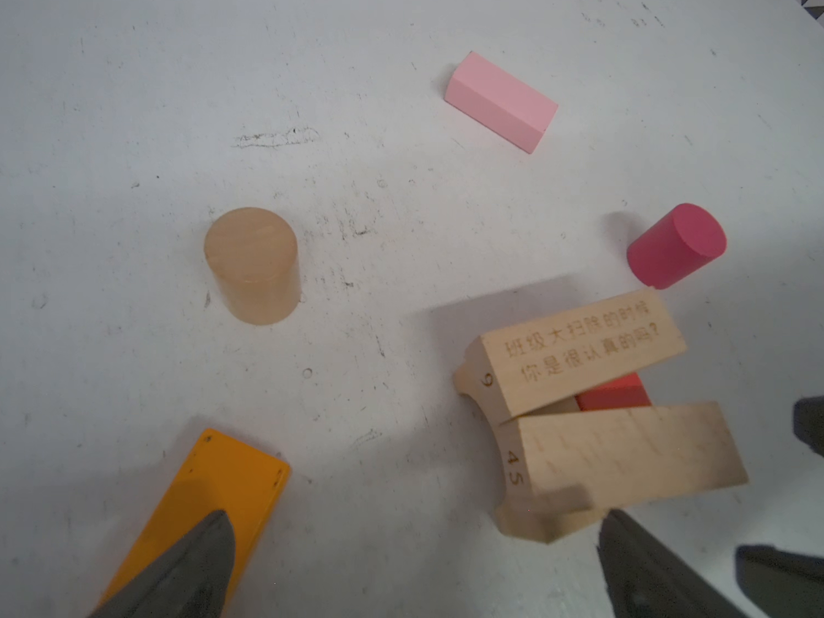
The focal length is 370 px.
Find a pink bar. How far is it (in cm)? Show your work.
Pixel: (487, 93)
Edges: (453, 72), (545, 129)
Span in the image = √((545 - 453)² + (129 - 72)²) = 108 px
Actual span ≈ 6.0 cm
Distance = focal length × actual span / span in the image = 370 × 6.0 / 108 = 20.6 cm
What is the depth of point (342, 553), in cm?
11.9
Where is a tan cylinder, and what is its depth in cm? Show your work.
Pixel: (252, 244)
Edges: (216, 282), (297, 248)
Span in the image = √((297 - 216)² + (282 - 248)²) = 88 px
Actual span ≈ 2.8 cm
Distance = focal length × actual span / span in the image = 370 × 2.8 / 88 = 11.8 cm
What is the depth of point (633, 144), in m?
0.247
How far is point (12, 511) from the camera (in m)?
0.106
